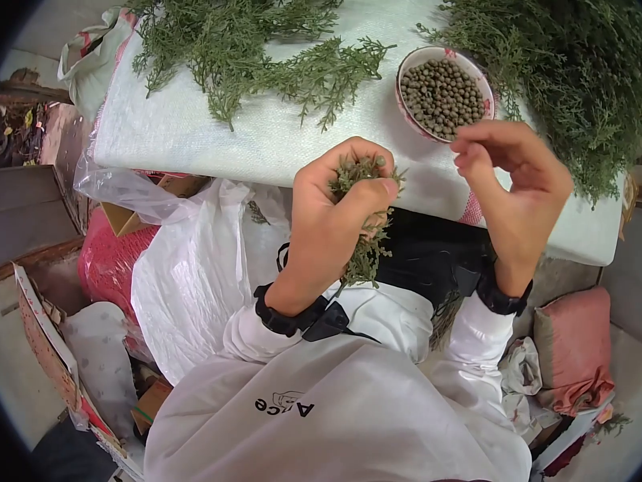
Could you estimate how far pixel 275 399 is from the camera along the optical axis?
0.211 meters

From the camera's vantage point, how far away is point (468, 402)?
22.0cm

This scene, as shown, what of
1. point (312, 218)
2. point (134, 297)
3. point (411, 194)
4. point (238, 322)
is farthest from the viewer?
point (134, 297)

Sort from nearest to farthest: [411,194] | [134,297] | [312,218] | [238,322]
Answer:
[312,218] → [411,194] → [238,322] → [134,297]

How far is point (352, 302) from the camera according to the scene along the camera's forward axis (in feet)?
1.305

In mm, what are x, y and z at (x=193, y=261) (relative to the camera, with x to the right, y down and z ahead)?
(-273, 44, 479)

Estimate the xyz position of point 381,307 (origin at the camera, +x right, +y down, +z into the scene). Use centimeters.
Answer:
(10.1, 11.1, 39.5)

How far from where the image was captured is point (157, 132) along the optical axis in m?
0.256

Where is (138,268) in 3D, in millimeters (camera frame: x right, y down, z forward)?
(-430, 66, 460)

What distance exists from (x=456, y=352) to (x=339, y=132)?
341 mm

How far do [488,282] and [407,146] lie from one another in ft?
0.572

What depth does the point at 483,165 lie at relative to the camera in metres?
0.133

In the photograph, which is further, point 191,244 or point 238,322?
point 191,244

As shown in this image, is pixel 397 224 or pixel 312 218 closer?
pixel 312 218

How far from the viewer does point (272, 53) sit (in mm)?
234

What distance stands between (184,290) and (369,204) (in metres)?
0.487

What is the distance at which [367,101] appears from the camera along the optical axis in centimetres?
24.5

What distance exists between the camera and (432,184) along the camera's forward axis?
258mm

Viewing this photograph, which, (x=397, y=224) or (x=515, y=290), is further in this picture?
(x=397, y=224)

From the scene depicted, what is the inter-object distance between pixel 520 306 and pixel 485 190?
0.140 meters

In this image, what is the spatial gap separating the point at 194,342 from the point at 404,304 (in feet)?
1.462

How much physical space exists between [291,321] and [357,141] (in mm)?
183

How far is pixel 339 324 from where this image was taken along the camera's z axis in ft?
0.805
